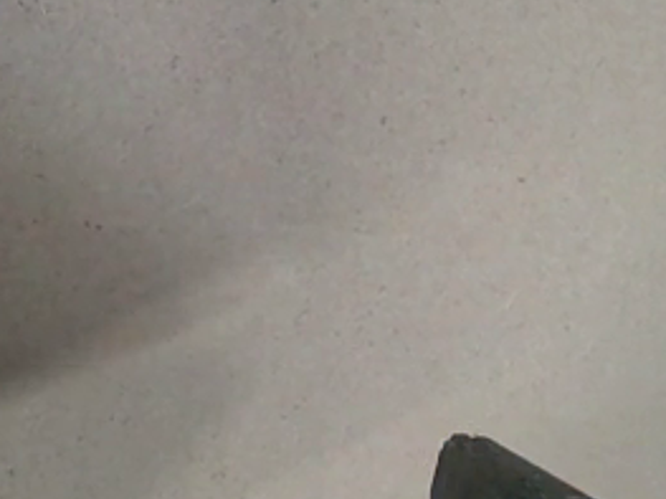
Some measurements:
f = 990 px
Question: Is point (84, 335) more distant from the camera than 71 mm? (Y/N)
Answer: Y

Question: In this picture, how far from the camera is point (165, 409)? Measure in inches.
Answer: approx. 7.0 in

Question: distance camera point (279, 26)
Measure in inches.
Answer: approx. 6.3 in

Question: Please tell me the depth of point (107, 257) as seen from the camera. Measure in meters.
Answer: approx. 0.158 m

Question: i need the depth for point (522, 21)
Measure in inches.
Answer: approx. 7.6 in

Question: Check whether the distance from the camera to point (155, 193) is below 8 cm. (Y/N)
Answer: N

